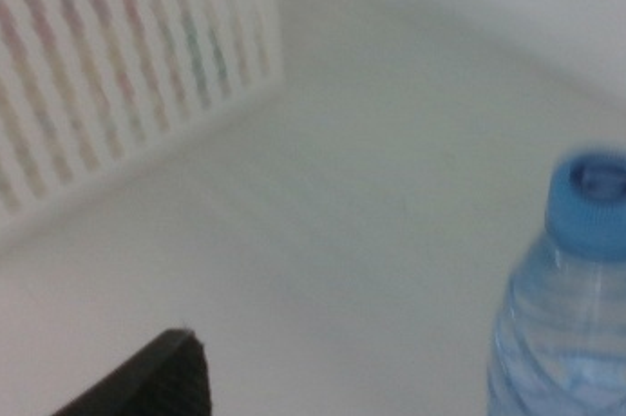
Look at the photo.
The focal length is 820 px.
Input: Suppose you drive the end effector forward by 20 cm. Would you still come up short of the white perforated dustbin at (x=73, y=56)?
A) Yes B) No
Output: A
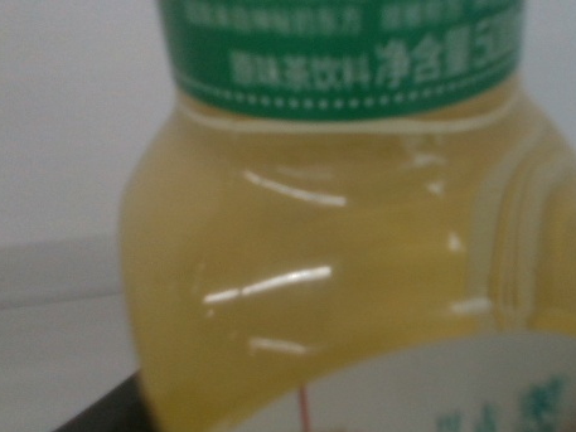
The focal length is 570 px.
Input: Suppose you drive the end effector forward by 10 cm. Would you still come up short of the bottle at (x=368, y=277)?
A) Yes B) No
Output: A
